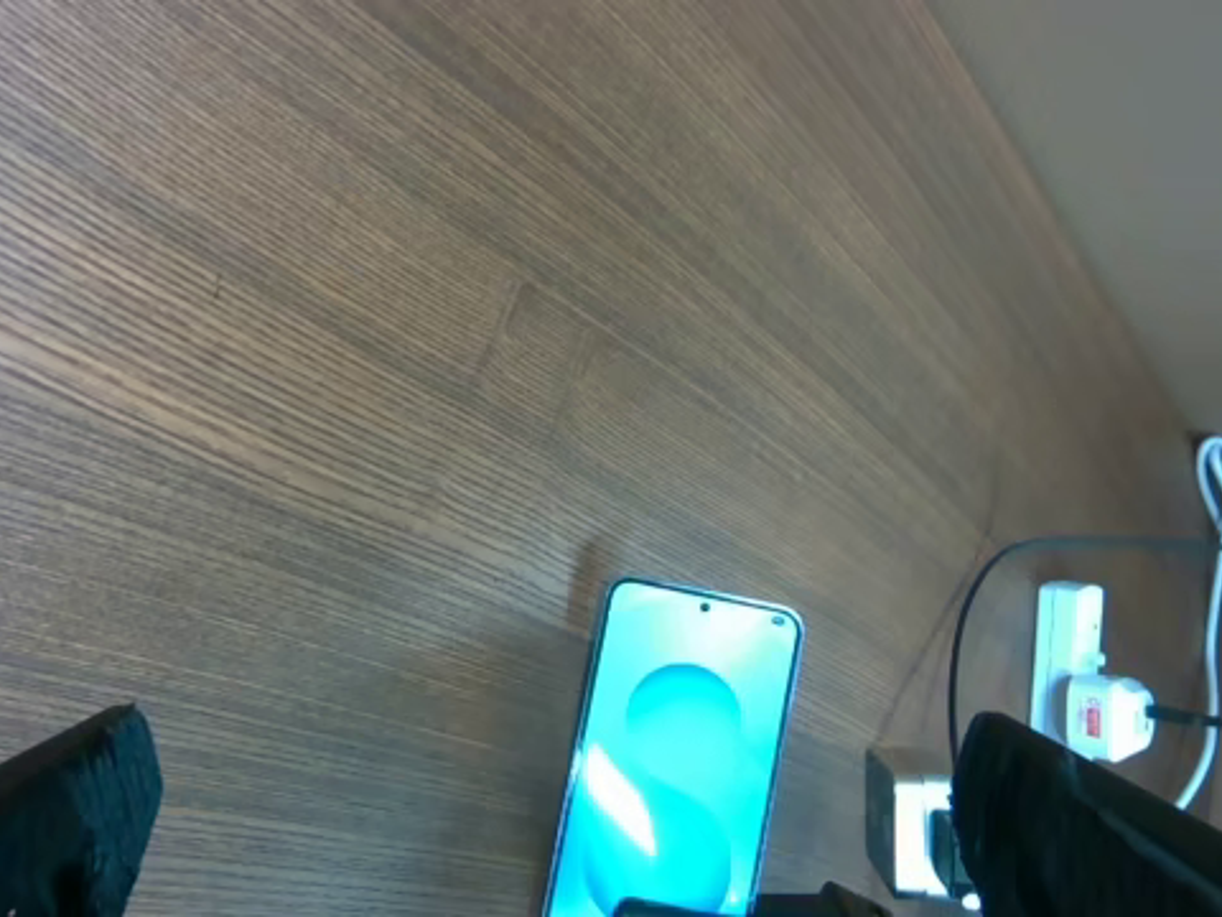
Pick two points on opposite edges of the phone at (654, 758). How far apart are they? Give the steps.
True size ~ 7.0 cm
Endpoints: (576, 744), (774, 781)
Size in pixels = sqrt((774 - 576)**2 + (781 - 744)**2) = 201 px
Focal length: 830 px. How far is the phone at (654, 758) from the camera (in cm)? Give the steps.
Depth = focal length * true size / size in pixels = 830 * 7.0 / 201 = 28.9 cm
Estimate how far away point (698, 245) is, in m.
0.339
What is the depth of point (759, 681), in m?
0.286
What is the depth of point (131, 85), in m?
0.207
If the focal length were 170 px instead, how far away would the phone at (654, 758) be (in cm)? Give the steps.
Depth = focal length * true size / size in pixels = 170 * 7.0 / 201 = 5.9 cm
